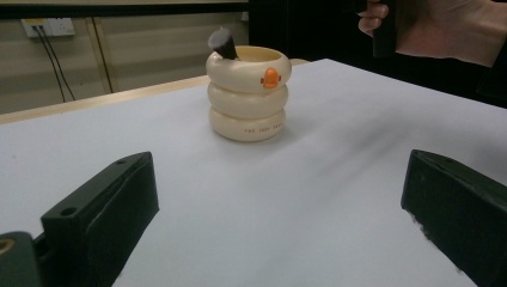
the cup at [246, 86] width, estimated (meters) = 0.097
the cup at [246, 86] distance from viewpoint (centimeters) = 28.1
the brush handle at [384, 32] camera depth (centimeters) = 28.9
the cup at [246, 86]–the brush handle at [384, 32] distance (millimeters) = 166
